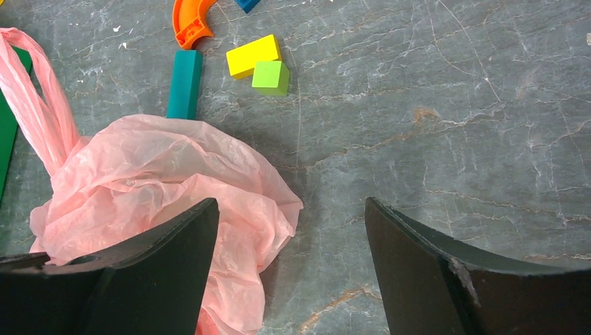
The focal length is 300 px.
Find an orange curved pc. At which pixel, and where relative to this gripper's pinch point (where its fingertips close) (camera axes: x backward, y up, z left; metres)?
[189,21], offset (-0.158, 0.168, 0.107)

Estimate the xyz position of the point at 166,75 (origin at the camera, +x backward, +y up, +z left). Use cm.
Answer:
(-32.4, 10.0, 13.8)

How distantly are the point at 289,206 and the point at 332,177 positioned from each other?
0.046m

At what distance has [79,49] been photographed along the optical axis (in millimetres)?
365

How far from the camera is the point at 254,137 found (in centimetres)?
28.9

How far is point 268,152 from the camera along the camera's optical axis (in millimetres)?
284

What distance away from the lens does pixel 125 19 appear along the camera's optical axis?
0.347 metres

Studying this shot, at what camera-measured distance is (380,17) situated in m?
0.263

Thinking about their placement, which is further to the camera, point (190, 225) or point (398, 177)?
point (398, 177)

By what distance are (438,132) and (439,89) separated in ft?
0.117

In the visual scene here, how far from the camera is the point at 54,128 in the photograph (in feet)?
0.674

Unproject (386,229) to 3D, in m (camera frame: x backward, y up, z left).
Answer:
(-0.115, -0.023, -0.035)

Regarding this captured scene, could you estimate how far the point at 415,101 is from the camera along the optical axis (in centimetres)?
25.0

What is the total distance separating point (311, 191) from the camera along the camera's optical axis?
269 mm

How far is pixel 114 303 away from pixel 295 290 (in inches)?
8.72

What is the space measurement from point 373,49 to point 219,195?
18.0cm

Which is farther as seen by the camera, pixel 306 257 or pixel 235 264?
pixel 306 257

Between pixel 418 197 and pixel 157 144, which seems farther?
pixel 418 197
